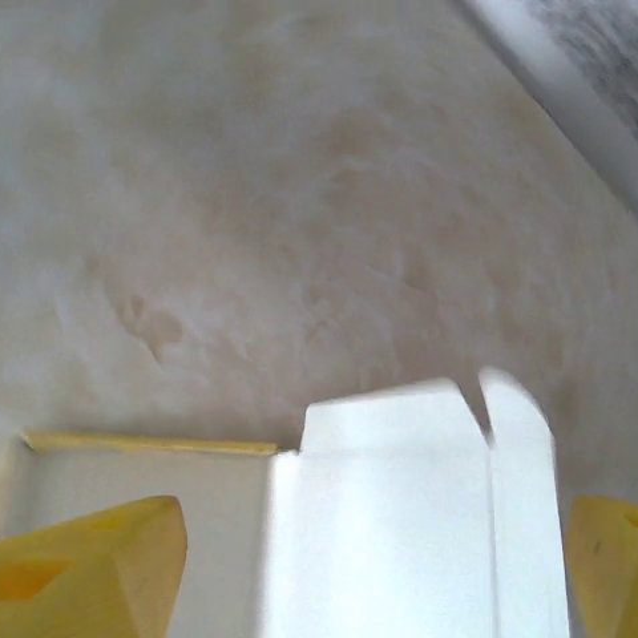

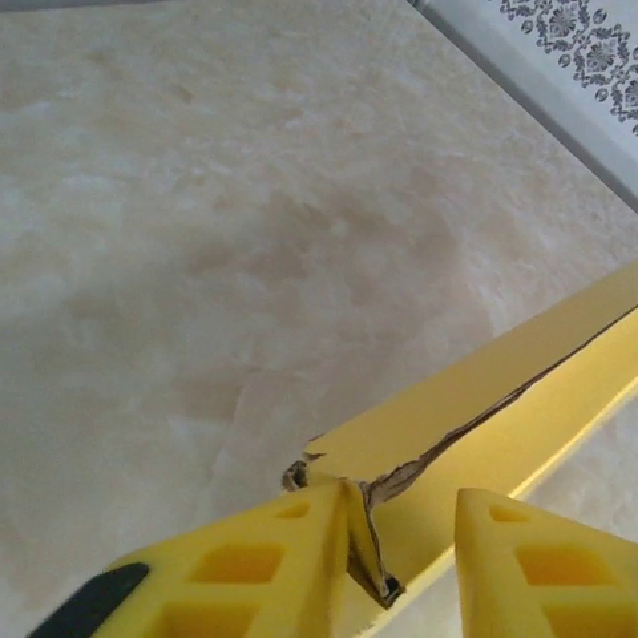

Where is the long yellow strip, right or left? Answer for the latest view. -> right
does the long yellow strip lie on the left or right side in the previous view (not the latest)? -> left
